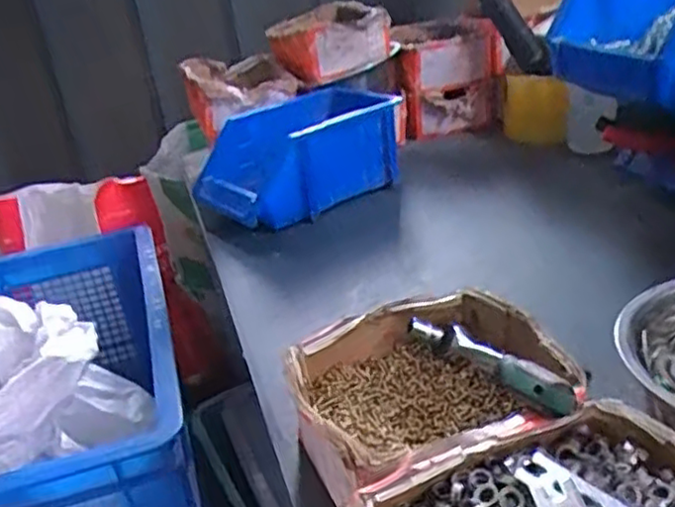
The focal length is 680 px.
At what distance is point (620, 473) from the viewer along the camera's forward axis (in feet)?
1.097

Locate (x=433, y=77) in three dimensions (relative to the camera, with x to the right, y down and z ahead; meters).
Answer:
(0.151, -0.274, 1.067)

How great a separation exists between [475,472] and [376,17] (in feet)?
2.665

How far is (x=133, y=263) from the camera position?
41.97 inches

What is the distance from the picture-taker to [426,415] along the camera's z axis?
1.484 feet

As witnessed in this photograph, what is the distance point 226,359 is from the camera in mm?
1281

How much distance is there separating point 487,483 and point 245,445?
0.845m

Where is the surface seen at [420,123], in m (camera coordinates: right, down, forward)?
(0.131, -0.207, 1.086)

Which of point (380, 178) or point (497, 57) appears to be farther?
point (497, 57)

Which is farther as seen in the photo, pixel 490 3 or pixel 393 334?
pixel 490 3

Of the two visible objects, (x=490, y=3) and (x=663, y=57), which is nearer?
(x=663, y=57)

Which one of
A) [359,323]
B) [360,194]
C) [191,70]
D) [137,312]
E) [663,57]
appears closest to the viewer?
[359,323]

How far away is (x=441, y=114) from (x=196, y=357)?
2.028ft

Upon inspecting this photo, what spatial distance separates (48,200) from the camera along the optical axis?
3.751 feet

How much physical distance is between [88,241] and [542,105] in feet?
2.365

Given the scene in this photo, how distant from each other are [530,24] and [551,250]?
509 millimetres

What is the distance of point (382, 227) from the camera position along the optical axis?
0.811 metres

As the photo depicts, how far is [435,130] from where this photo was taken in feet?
3.599

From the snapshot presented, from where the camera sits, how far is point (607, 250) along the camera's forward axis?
66.1 centimetres

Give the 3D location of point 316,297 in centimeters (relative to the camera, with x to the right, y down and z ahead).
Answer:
(-2.1, 4.4, 68.7)

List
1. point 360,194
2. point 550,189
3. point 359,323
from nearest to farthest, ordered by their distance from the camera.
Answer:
1. point 359,323
2. point 550,189
3. point 360,194

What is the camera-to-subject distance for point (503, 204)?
80.0 cm

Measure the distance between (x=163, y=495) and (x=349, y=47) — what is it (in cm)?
65.8
